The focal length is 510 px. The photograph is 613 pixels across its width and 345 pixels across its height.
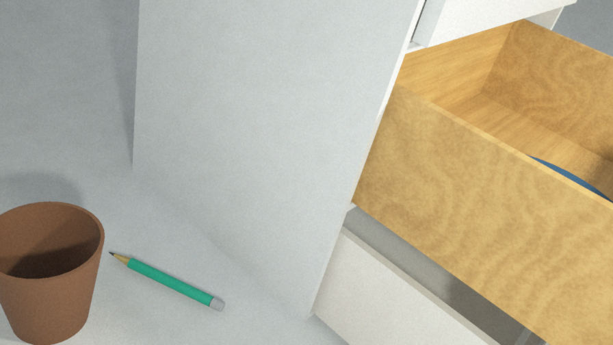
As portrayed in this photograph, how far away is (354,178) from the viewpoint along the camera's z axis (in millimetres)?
386

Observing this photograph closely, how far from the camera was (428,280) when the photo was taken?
0.56 metres

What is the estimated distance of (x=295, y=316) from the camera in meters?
0.49

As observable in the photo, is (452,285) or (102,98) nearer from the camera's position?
(452,285)

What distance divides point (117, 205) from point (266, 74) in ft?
0.83

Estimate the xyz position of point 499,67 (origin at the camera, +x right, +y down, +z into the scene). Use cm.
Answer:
(23.9, -13.0, 63.2)

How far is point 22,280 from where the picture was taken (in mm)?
349

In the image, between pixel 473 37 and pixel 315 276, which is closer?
pixel 315 276

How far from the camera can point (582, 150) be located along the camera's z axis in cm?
59.1

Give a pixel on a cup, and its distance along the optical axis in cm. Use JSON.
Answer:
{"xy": [48, 254], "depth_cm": 43.3}

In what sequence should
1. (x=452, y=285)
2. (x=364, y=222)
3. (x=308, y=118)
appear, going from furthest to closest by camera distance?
1. (x=364, y=222)
2. (x=452, y=285)
3. (x=308, y=118)

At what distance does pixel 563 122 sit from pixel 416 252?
233 mm

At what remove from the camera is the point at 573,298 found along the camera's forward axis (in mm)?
318

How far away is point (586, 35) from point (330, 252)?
164.7cm

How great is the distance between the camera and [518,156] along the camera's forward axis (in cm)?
31.3

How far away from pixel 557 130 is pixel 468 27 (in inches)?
12.47

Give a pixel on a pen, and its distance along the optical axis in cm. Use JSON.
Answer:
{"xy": [172, 282], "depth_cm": 47.9}

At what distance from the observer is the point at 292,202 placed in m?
0.44

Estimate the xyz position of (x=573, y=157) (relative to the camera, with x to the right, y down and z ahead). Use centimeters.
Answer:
(29.9, -1.6, 56.9)
